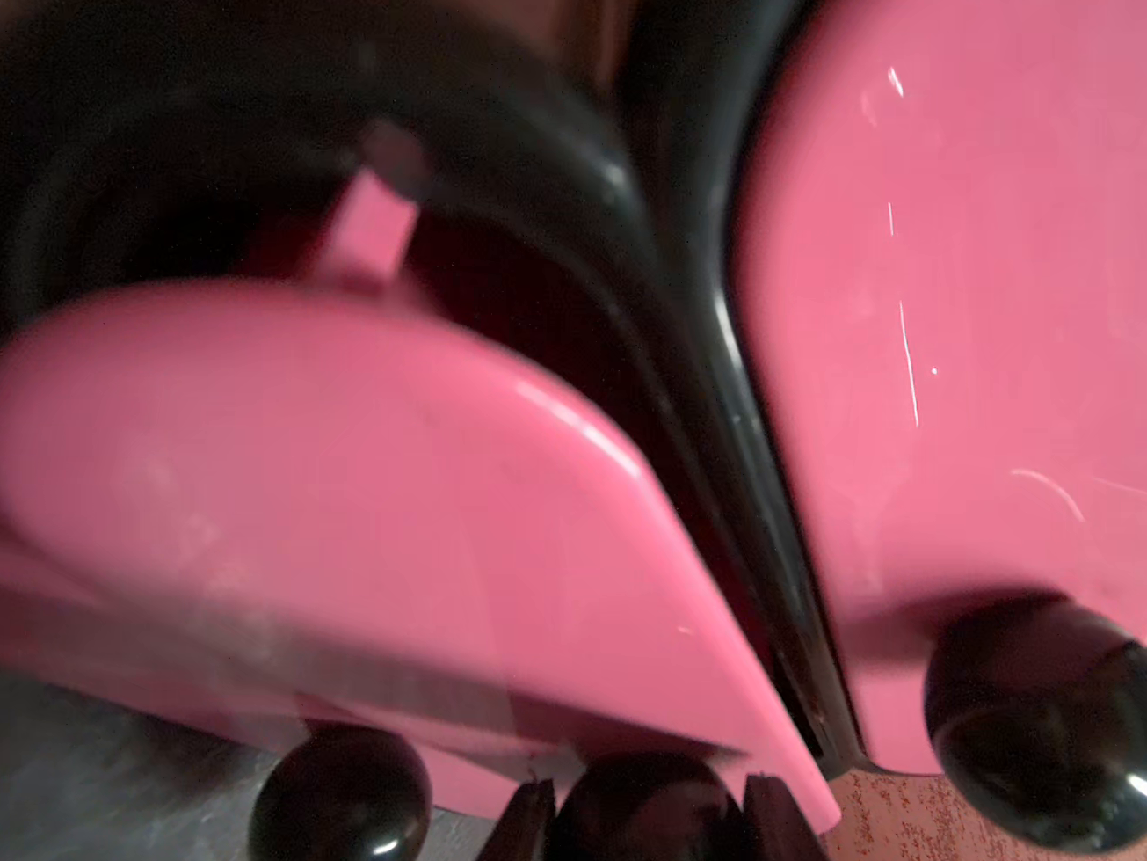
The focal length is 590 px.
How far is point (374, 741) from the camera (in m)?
0.110
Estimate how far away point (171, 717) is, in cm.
11.3
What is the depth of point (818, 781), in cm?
11.3
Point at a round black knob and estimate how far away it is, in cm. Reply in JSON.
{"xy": [337, 834], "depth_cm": 10.0}
